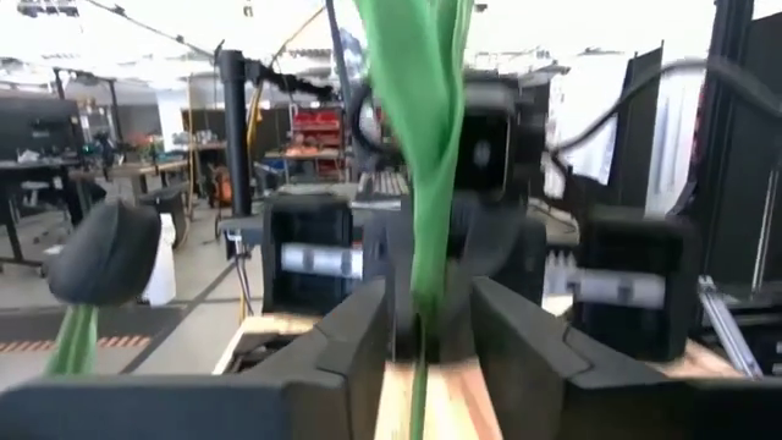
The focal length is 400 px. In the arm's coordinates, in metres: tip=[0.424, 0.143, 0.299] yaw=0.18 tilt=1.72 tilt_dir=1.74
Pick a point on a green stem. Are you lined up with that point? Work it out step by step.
Green stem: at (425, 243)
Spot straight below the gripper: (431, 309)
Offset right in the picture ≈ 0.000 m
Offset up in the picture ≈ 0.000 m
Picture right, in the arm's axes = (cos(yaw), sin(yaw)) = (cos(0.18), sin(0.18)) = (0.984, 0.179)
Picture up, in the arm's axes = (-sin(yaw), cos(yaw)) = (-0.179, 0.984)
Move = offset right × picture right + offset up × picture up = 0.000 × (0.984, 0.179) + 0.000 × (-0.179, 0.984) = (0.000, 0.000) m
Target = tip + move = (0.424, 0.143) + (0.000, 0.000) = (0.424, 0.143) m
Length of the move = √(0.000² + 0.000²) = 0.000 m
Lined up (within 0.02 m)? 0.000 < 0.02, so yes
